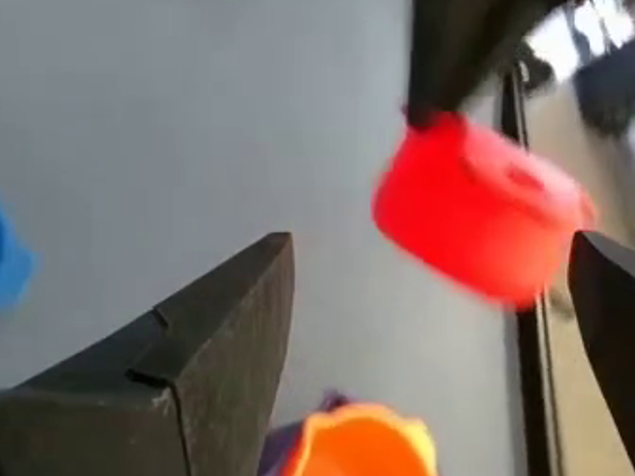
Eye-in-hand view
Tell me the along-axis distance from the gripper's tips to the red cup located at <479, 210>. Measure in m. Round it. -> 0.06 m
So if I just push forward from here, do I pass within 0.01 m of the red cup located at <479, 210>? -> Nope
